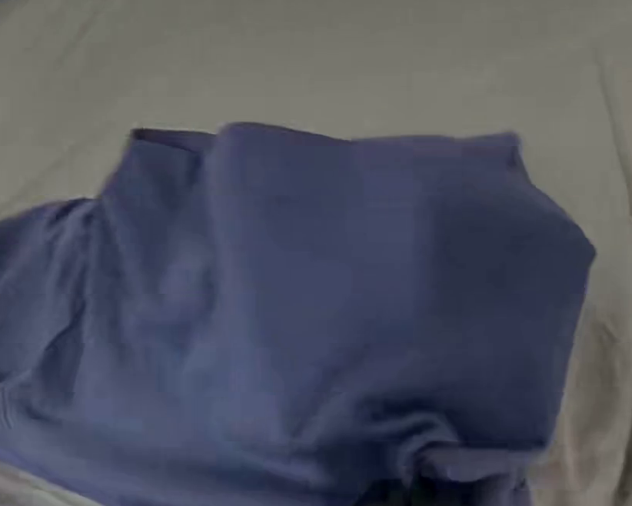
**Depth of pixel (298, 44) from the viewer? A rough figure will do.**
26cm

**depth of pixel (296, 82)
A rough figure will do.**
24cm

**Need depth of pixel (157, 10) from the camera. A rough figure will do.**
37cm

**Given pixel (117, 37) and pixel (618, 163), return the one farther from the camera.**
Pixel (117, 37)

**what is distance of pixel (606, 73) to the camera
A rough figure will do.**
18cm

**Please give distance of pixel (618, 163) from pixel (606, 73). A rough figure will do.**
6cm

**I'd like the distance from the camera to pixel (407, 67). A rough figure will do.**
22cm

**distance from pixel (296, 82) to pixel (298, 44)? A rough figure will do.**
4cm

